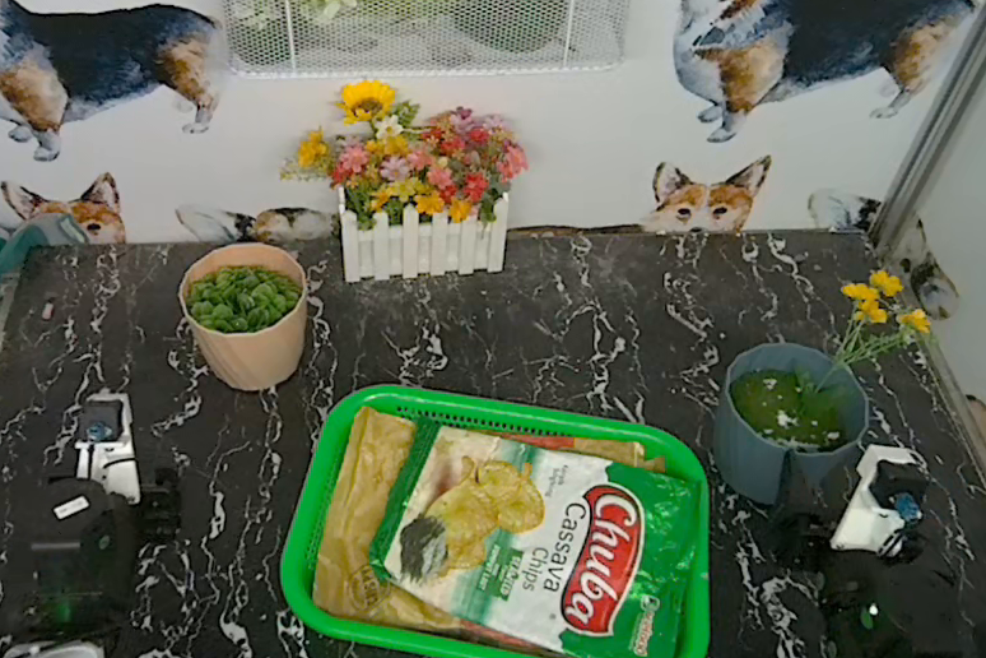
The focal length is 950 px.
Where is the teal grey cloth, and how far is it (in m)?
(17, 286), 1.212 m
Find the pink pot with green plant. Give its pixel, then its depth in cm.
(245, 305), 101.9 cm
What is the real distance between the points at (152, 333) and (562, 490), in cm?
54.0
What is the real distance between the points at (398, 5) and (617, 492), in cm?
49.1
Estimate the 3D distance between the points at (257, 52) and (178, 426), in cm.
41.9
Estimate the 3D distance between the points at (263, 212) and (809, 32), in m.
0.688
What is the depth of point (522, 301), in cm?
118.3
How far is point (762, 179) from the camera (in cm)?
122.7
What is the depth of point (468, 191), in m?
1.081
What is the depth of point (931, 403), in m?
1.082
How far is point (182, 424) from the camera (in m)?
1.065
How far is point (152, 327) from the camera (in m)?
1.160
